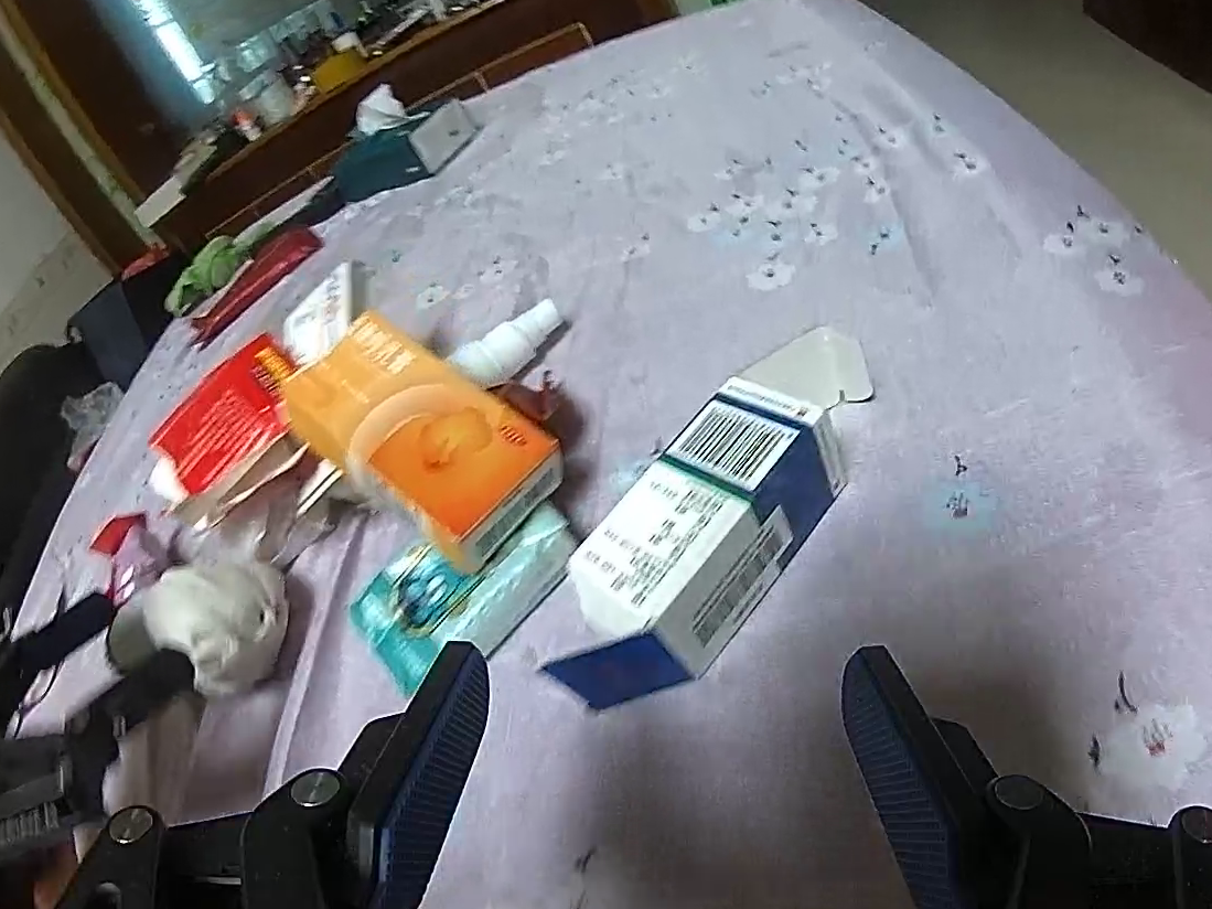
To fit around the blue-and-white box @ (721, 510), the fingers should spread 4.6cm.
Physically, the blue-and-white box @ (721, 510) is about 9.9cm in length.
The range from the camera to the blue-and-white box @ (721, 510) is 17.1cm.
